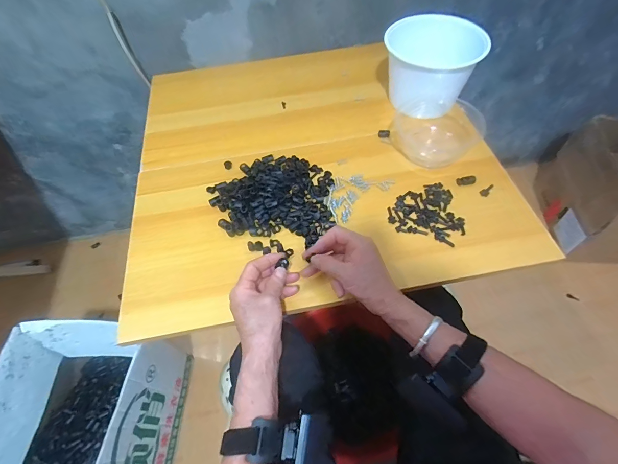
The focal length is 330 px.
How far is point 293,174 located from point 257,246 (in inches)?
5.45

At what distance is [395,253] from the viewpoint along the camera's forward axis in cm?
46.5

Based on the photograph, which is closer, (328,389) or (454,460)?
(454,460)

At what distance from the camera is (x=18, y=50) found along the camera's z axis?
0.663 m

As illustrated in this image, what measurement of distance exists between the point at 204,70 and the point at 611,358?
4.063ft

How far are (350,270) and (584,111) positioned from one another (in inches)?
44.84

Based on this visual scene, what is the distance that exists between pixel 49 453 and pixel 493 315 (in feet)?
3.557

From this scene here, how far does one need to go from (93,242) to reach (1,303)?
0.422 metres

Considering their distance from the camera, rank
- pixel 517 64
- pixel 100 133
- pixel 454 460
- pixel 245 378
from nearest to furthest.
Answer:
1. pixel 245 378
2. pixel 454 460
3. pixel 100 133
4. pixel 517 64

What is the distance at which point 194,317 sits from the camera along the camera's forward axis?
438 mm

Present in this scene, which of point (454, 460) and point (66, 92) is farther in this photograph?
point (66, 92)

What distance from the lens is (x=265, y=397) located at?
328 mm

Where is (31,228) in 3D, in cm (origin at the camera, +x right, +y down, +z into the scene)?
(-91.2, -1.3, 109.3)

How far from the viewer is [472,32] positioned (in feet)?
1.832

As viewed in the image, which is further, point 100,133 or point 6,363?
point 100,133

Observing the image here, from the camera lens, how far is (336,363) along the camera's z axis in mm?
799

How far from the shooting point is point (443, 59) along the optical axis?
0.564 m

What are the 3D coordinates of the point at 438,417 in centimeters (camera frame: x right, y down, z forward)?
(14.0, 20.1, 35.9)

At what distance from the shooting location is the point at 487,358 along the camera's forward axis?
33.5 cm

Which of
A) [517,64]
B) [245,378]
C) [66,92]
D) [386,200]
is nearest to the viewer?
[245,378]

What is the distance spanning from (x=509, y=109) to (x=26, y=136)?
4.471 feet

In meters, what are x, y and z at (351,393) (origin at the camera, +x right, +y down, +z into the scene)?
(0.099, 0.373, 0.770)

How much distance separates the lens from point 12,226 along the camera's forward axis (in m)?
1.073
